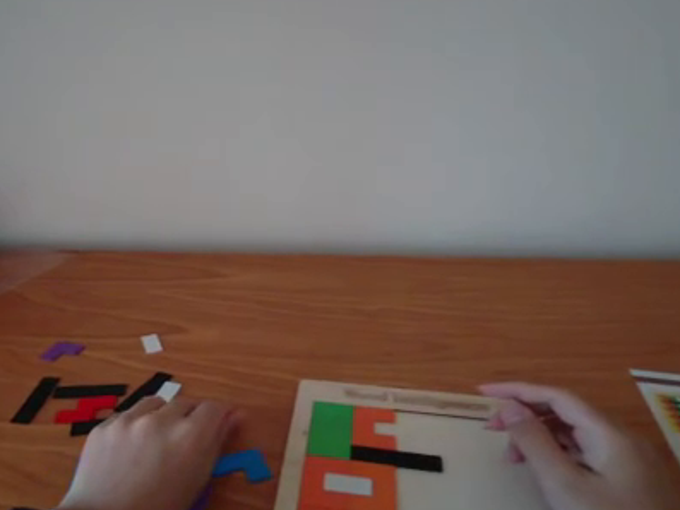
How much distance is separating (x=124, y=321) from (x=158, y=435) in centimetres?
23.8

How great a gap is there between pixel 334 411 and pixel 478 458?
10.3 cm

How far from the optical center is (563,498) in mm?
303

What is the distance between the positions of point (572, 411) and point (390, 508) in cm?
13.4

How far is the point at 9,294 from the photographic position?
0.522 metres

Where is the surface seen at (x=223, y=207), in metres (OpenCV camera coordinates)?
(-0.207, -0.108, 0.904)

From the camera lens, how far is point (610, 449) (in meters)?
0.315

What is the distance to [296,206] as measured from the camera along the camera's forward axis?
3.230 ft

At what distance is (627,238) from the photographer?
1.272 meters

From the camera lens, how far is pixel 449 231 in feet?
3.742

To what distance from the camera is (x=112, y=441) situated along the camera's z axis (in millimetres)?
279

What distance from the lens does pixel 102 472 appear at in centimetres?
26.3

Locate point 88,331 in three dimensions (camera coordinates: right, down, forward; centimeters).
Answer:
(-24.5, 9.9, 47.2)

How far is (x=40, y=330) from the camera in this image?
1.542ft

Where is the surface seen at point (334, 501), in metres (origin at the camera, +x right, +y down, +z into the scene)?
(-0.005, 0.205, 0.323)
